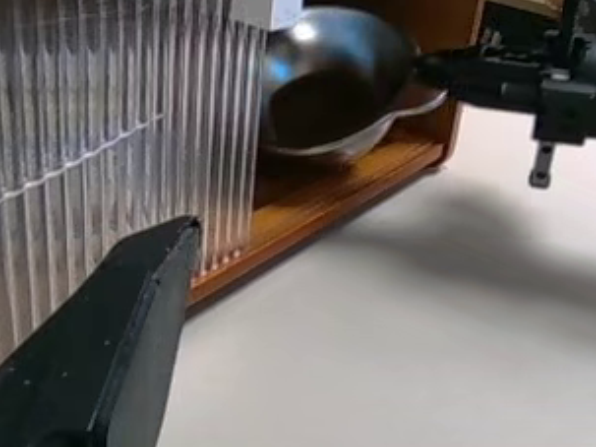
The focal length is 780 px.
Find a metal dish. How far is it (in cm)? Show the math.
Location: (337, 77)
Opposite edges: (346, 159), (359, 10)
Apparent size = sqrt((359 - 346)^2 + (159 - 10)^2) = 150 px
True size: about 8.8 cm
Depth = focal length * true size / apparent size = 780 * 8.8 / 150 = 45.8 cm
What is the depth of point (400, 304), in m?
0.371
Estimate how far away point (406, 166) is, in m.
0.468
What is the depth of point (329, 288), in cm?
37.4
